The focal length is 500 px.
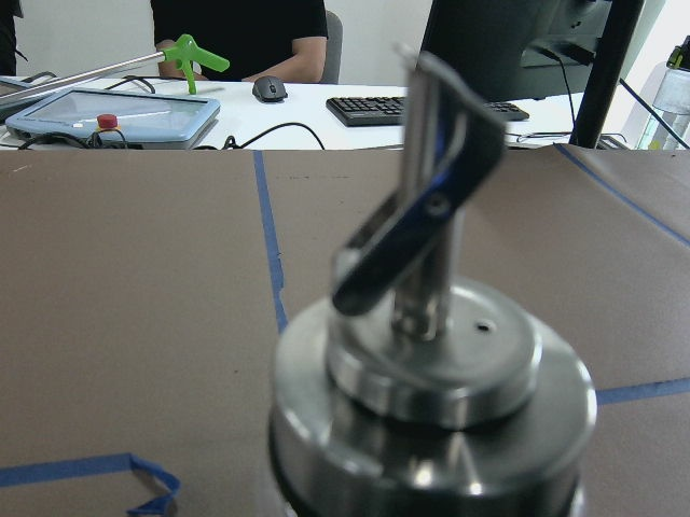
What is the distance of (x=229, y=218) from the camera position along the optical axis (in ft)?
1.479

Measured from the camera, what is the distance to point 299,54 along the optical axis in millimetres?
1353

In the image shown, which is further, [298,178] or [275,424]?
[298,178]

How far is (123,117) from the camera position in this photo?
0.846 m

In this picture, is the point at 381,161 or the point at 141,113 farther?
the point at 141,113

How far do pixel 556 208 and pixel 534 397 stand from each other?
1.424ft

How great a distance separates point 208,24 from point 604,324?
126.4 centimetres

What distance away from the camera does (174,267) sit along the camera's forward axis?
14.99 inches

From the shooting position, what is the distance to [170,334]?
1.051 ft

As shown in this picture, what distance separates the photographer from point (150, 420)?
26.5 centimetres

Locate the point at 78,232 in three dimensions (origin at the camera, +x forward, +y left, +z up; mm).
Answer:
(410, 221, 20)

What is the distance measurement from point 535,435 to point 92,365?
25.7 centimetres

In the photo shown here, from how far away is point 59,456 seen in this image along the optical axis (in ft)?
0.797

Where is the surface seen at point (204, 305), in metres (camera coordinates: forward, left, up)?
(0.346, 0.099, -0.034)

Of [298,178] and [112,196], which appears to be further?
[298,178]

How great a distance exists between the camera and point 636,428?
290mm

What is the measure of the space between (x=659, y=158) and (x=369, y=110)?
547 millimetres

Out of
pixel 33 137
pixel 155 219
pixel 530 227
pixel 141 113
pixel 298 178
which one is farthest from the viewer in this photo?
pixel 141 113

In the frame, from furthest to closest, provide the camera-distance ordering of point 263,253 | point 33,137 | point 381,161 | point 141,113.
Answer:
point 141,113 → point 33,137 → point 381,161 → point 263,253

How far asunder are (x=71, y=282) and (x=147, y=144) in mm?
474

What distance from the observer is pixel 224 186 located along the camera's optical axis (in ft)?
1.646

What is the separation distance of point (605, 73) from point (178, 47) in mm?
782

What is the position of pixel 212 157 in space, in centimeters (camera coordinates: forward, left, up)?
(56.1, 15.0, 11.2)
